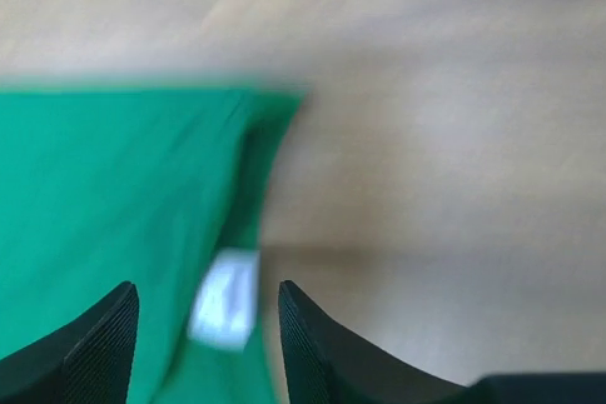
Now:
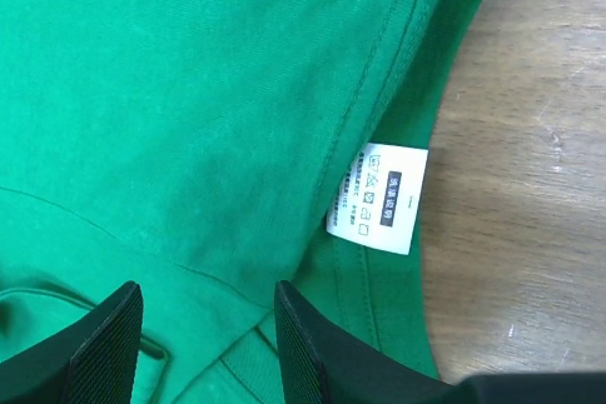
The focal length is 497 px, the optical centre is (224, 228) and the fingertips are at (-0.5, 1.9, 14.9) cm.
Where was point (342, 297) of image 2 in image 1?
[209, 381]
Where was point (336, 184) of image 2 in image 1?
[190, 293]
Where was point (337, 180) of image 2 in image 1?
[191, 288]
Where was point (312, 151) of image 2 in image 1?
[170, 269]
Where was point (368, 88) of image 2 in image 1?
[203, 216]
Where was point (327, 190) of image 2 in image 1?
[184, 298]
